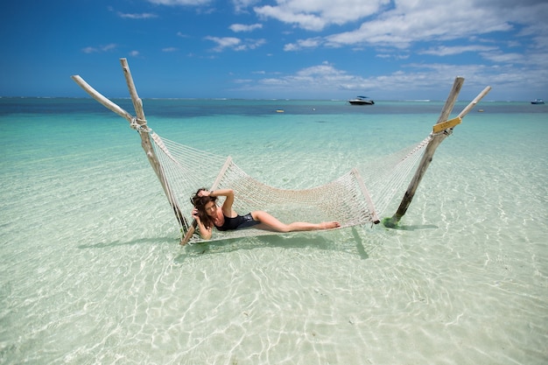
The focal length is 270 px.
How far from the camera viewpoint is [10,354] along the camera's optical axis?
6.98 ft

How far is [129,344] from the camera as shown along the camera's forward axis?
2.22m

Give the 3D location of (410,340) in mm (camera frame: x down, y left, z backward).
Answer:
(1293, -1117, -2195)

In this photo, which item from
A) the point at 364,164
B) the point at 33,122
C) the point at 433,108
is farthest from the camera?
the point at 433,108

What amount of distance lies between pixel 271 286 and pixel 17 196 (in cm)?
527

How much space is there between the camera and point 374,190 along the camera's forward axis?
5270mm

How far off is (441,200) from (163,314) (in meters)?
4.78

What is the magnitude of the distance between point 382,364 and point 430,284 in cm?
117

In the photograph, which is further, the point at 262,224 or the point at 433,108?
the point at 433,108

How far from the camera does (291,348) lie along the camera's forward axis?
217 centimetres

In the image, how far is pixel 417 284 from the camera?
2.80 meters

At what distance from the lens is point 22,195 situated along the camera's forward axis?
5020mm

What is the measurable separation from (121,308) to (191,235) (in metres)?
0.95

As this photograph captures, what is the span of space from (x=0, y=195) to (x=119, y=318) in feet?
15.1

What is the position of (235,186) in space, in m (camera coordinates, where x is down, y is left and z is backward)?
(0.05, 0.56, -3.96)

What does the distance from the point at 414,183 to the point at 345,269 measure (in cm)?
167

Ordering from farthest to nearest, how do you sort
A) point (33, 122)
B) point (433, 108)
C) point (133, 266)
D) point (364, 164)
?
point (433, 108) > point (33, 122) > point (364, 164) > point (133, 266)

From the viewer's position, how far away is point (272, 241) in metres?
3.62

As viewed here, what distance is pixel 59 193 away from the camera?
17.0 ft

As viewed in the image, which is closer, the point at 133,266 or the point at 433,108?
the point at 133,266

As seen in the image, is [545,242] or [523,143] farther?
[523,143]

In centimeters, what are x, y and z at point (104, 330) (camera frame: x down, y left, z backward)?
(130, 148, -234)

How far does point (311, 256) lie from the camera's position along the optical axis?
3.29 meters
